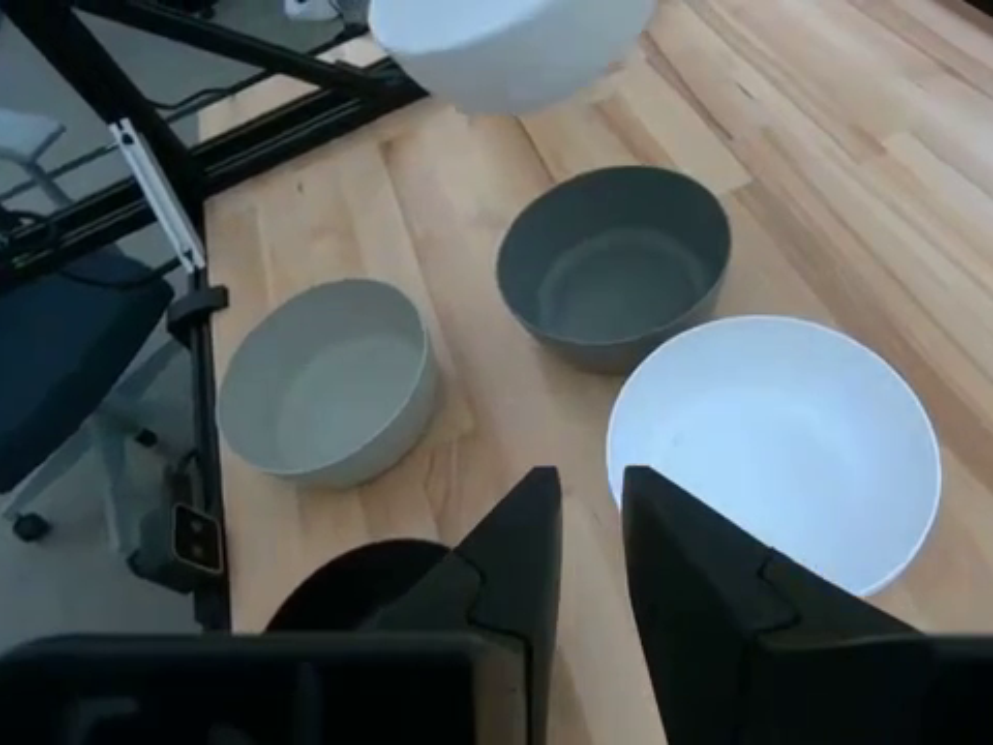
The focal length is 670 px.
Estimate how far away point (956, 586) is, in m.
0.345
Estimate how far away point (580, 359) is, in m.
0.444
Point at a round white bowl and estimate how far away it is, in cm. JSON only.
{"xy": [774, 416], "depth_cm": 39.9}
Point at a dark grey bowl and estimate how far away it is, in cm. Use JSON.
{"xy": [613, 259], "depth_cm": 52.1}
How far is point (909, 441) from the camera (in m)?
0.332
